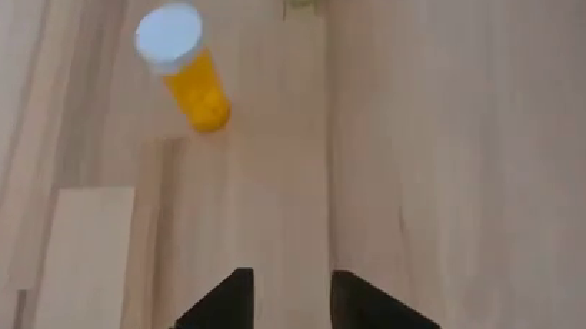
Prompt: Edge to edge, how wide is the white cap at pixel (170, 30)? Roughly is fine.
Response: I'd say 3 cm.

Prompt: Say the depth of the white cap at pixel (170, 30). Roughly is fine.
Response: 18 cm from the camera.

